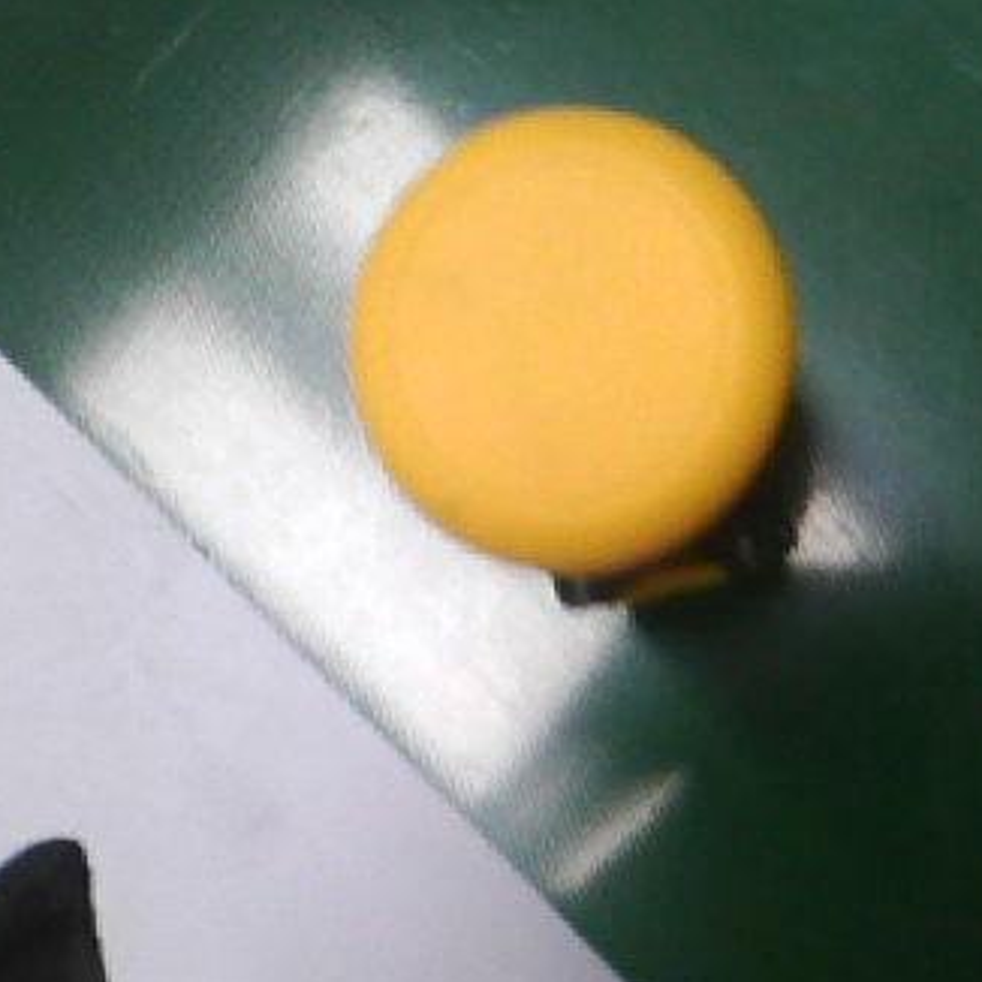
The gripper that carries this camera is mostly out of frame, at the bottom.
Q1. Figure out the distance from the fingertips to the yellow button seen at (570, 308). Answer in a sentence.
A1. From the fingertips, the distance to the yellow button seen at (570, 308) comes to 5.3 centimeters.

